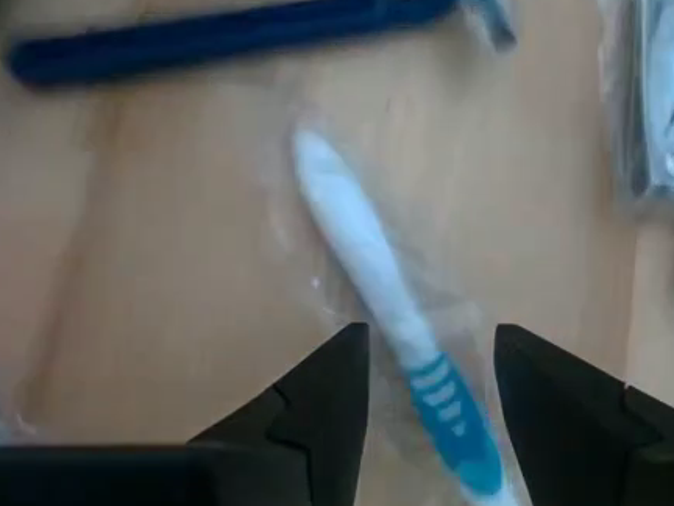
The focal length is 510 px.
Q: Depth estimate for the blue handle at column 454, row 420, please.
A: 10.7 cm
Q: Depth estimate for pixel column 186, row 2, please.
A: 12.6 cm
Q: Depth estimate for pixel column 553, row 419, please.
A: 7.4 cm
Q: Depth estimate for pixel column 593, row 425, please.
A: 6.2 cm
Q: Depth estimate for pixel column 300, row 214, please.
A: 12.1 cm
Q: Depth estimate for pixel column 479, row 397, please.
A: 11.8 cm
